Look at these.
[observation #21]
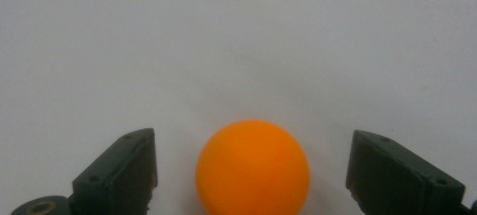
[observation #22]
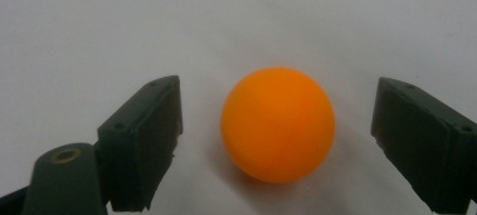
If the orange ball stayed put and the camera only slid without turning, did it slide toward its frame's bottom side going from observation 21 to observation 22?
Yes
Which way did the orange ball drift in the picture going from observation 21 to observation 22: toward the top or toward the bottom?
Toward the top
